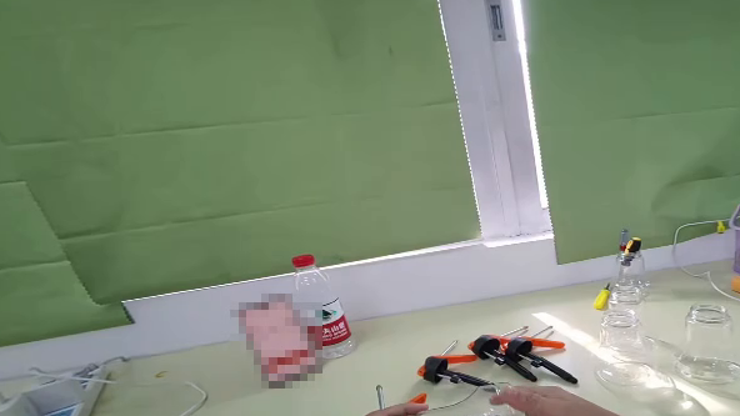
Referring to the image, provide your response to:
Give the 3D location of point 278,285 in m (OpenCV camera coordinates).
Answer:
(-0.137, 0.163, 0.663)

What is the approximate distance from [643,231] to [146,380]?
3.202ft

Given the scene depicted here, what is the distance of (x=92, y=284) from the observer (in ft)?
2.714

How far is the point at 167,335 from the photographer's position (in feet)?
2.537

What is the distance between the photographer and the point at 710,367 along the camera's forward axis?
1.219ft

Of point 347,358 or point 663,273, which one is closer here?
point 347,358

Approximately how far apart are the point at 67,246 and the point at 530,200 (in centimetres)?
83.6

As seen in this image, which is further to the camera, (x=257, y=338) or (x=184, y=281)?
(x=184, y=281)

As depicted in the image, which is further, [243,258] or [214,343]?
[243,258]

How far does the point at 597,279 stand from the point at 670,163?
361mm

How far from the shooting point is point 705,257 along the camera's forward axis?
71.8 cm

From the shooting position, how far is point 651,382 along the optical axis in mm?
395

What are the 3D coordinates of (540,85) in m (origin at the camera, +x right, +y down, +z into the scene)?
(0.307, -0.295, 0.702)

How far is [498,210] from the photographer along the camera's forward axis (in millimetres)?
828

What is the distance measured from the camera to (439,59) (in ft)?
2.219

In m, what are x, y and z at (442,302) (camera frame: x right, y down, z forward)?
(0.150, 0.263, 0.806)

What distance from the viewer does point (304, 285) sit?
2.152 ft

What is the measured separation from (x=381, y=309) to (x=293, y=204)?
0.323 meters

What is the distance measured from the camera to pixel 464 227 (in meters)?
0.764

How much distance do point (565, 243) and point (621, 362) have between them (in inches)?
13.88

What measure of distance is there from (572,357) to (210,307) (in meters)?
0.563
